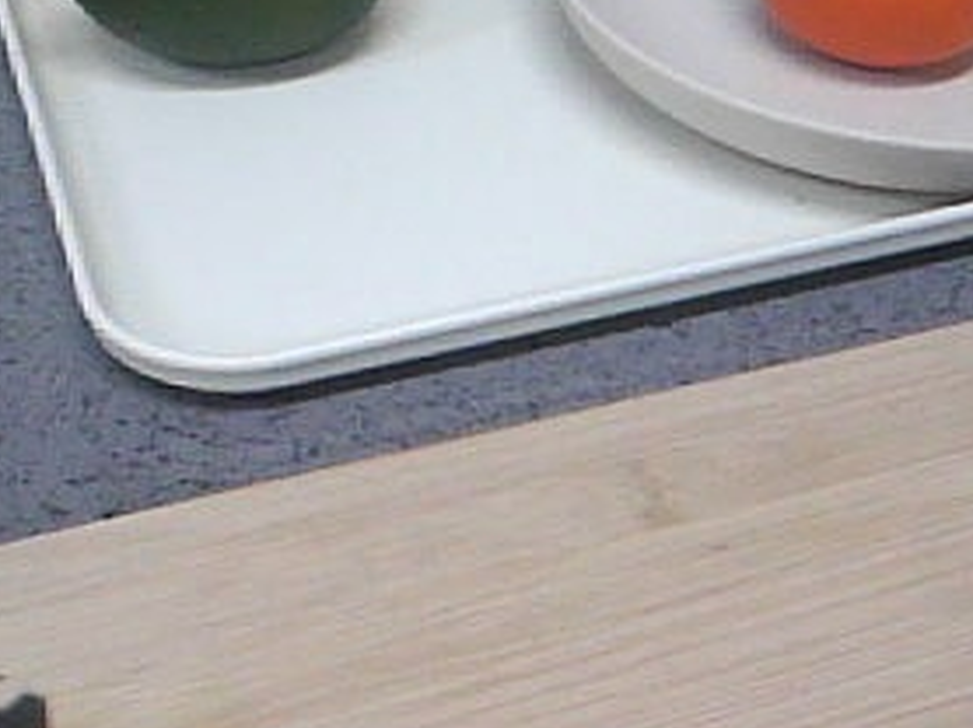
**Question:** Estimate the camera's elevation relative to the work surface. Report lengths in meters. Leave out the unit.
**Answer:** 0.237

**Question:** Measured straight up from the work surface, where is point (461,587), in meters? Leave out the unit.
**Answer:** 0.015

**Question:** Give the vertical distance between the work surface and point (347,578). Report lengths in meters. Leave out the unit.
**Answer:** 0.015

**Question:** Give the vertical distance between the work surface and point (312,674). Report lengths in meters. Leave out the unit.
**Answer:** 0.015

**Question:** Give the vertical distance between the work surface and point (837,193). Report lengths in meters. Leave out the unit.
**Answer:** 0.000

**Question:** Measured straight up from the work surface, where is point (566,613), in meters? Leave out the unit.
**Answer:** 0.015

